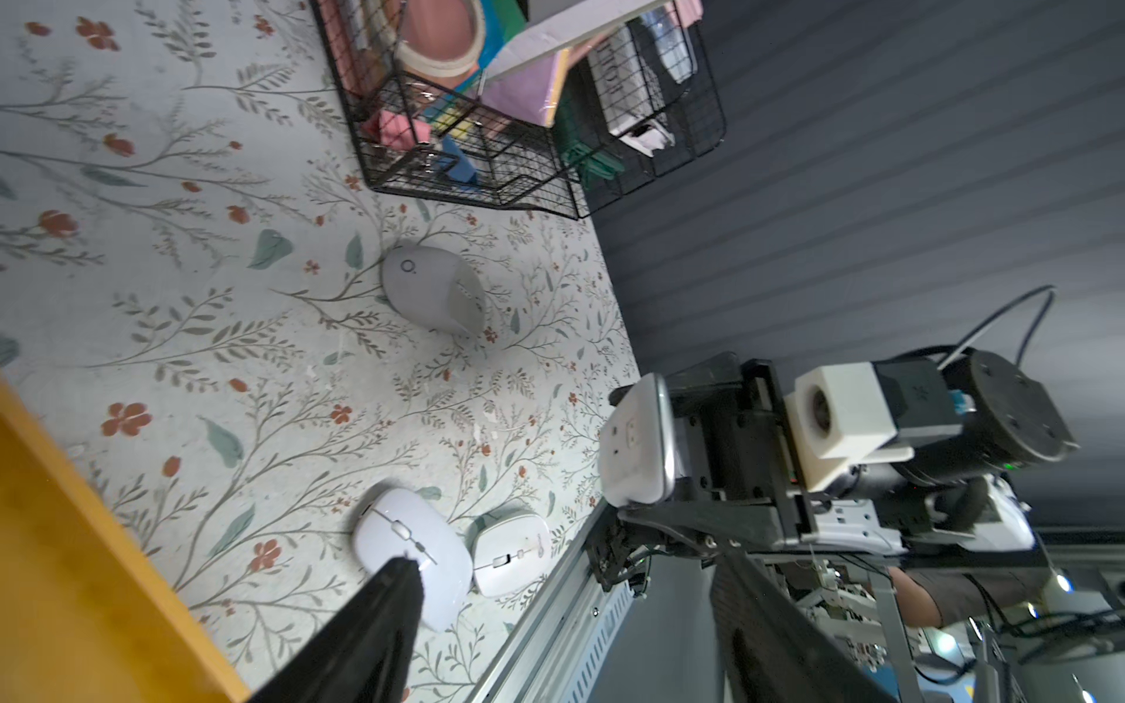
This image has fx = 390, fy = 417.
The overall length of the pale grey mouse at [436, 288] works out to 0.095 m.
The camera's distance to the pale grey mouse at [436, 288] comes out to 0.337 m.
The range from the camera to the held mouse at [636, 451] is 0.199 m.
